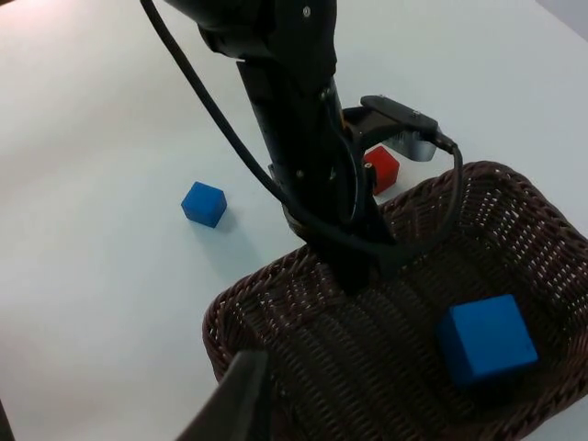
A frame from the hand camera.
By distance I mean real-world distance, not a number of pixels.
As the crow flies, the spot at column 71, row 271 to the spot at column 359, row 196 is 29.2cm.
The image puts the spot at column 495, row 113 at a depth of 59.2cm.
The segment joining the spot at column 495, row 113 and the spot at column 118, row 238 has a length of 40.4cm.
